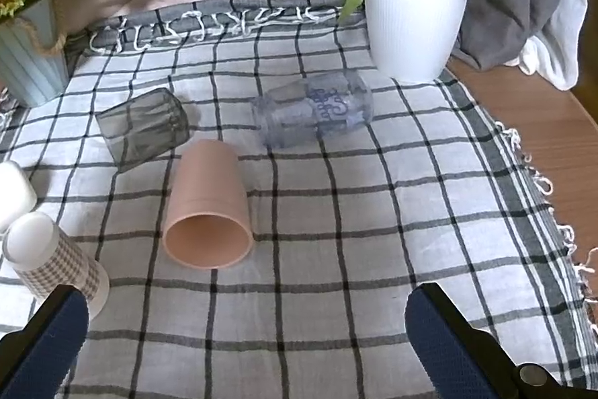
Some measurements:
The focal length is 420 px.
**Tallying items from right to left across the image, does the houndstooth paper cup at pixel (44, 257) get tallied before the pink cup at pixel (197, 202)?**
No

**If the image were rotated 180 degrees, which side of the houndstooth paper cup at pixel (44, 257) would the white planter be on, right or left?**
Left

**Reading this image like a line of English text, which would you reach first, the white planter or the pink cup at pixel (197, 202)?**
The pink cup

